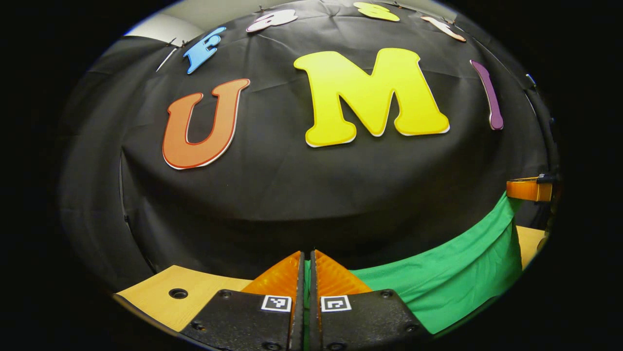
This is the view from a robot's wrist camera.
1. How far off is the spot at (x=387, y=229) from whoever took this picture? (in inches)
12.1 inches
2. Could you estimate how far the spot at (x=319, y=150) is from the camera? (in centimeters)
31.9 centimeters
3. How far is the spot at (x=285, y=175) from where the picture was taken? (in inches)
12.5 inches
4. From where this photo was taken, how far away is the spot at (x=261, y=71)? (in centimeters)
33.9 centimeters
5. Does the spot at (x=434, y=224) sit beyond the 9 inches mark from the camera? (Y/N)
Y
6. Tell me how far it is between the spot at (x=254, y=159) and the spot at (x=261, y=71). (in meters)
0.309 meters
